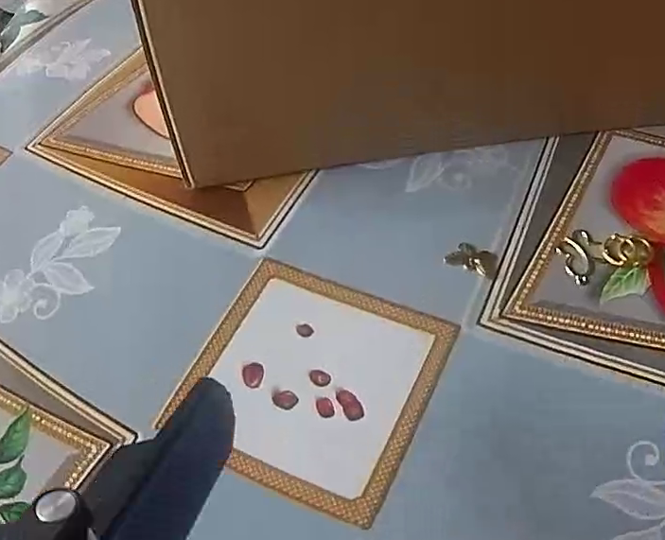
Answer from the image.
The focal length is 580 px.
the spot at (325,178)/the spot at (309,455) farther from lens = The spot at (325,178)
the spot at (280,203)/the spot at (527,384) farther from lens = The spot at (280,203)
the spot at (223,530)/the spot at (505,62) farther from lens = The spot at (505,62)
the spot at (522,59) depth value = 18.2 centimetres
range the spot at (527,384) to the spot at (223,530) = 9.4 centimetres
